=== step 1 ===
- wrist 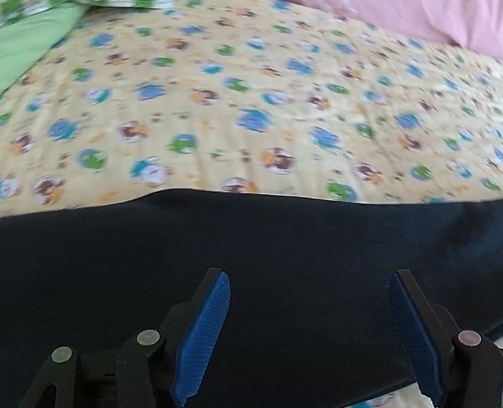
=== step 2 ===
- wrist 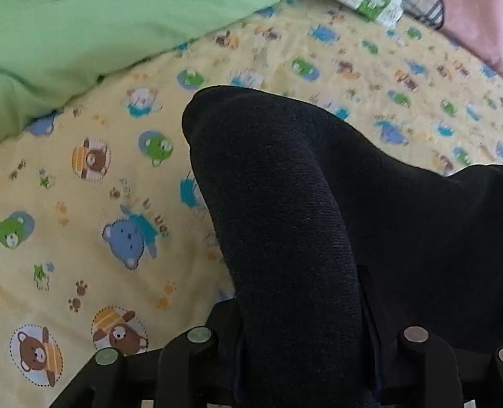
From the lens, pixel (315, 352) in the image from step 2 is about 0.074 m away.
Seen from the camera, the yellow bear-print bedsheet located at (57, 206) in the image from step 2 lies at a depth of 0.183 m.
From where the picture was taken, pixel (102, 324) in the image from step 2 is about 0.156 m away.
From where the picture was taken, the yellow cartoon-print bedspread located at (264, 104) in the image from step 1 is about 0.377 m away.
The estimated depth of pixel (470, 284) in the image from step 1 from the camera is 0.221 m.
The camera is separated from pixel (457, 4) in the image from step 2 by 0.366 m.
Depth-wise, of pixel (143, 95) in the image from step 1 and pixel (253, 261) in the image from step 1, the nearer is pixel (253, 261) in the image from step 1.
